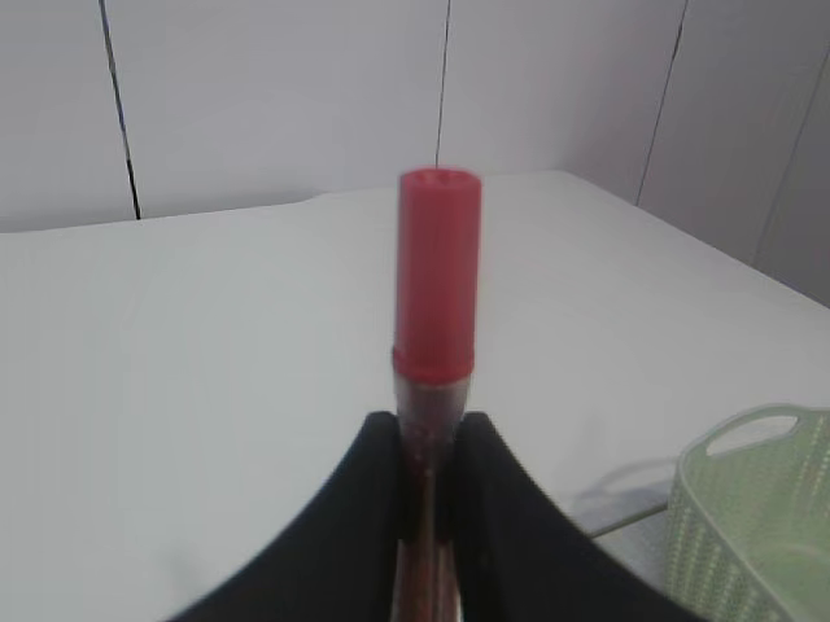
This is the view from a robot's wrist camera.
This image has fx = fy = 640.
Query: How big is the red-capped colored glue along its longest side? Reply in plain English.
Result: It's 3.4 cm long.
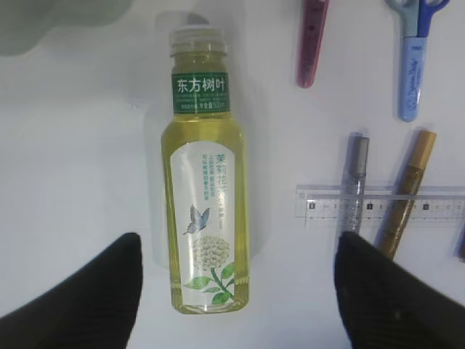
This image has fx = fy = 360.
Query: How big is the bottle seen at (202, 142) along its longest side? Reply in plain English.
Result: It's 20.0 cm long.
